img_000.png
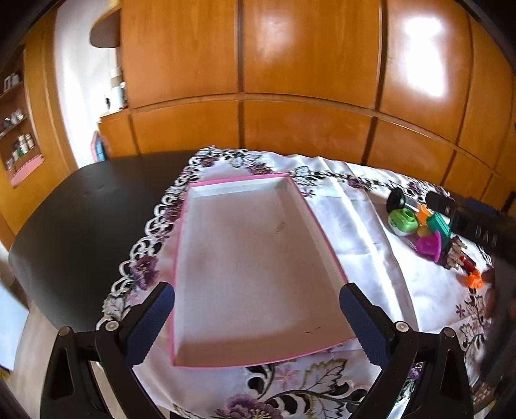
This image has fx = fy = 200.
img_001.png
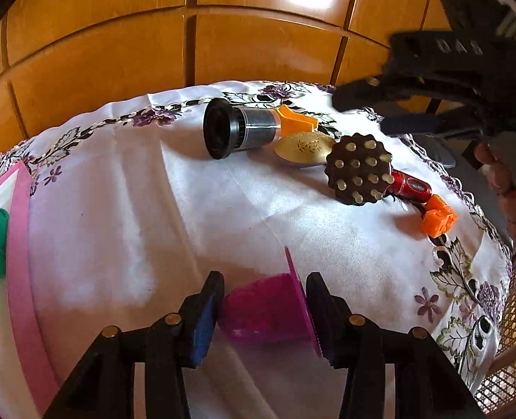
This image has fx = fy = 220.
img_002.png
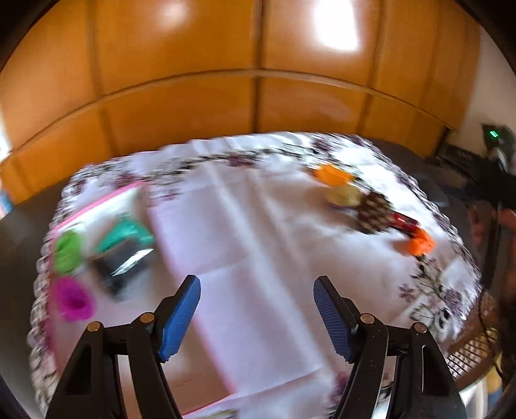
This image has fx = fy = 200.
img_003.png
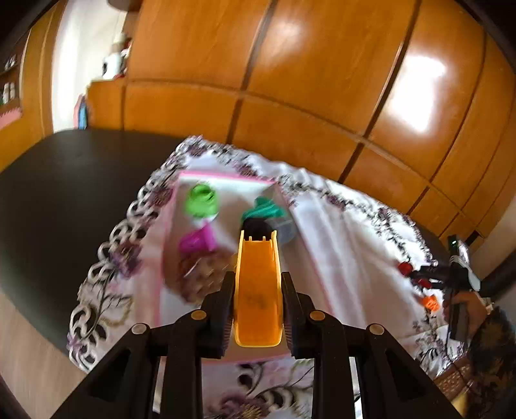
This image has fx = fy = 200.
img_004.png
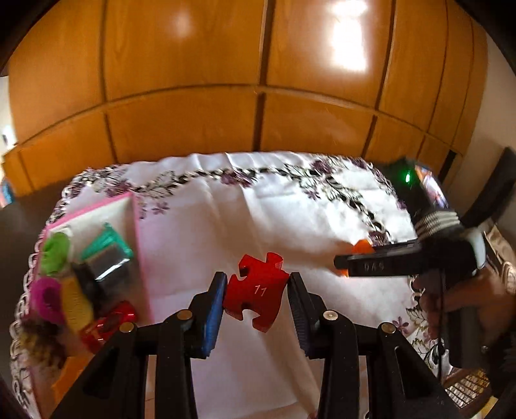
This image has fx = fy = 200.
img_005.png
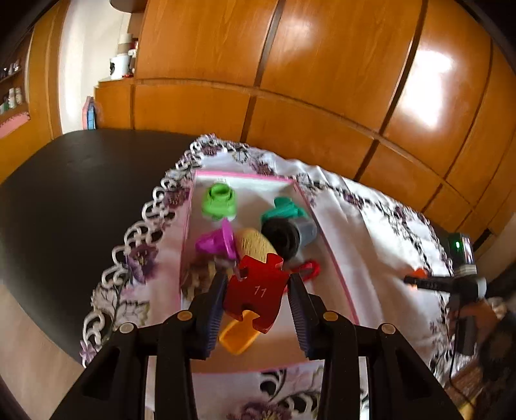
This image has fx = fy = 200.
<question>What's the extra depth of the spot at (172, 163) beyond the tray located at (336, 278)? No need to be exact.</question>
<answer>5 in</answer>
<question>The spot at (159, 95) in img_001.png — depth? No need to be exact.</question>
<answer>12 in</answer>
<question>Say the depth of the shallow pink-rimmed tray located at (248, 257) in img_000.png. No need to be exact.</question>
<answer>10 in</answer>
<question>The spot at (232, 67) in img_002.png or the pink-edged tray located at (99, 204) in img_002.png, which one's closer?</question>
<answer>The pink-edged tray located at (99, 204) in img_002.png</answer>
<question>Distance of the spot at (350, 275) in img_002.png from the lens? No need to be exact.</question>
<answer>9 in</answer>
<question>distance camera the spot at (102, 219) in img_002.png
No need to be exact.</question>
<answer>10 in</answer>
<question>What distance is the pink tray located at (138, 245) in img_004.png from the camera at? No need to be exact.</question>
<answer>7 in</answer>
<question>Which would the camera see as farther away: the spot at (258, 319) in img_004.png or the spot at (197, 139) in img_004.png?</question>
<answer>The spot at (197, 139) in img_004.png</answer>
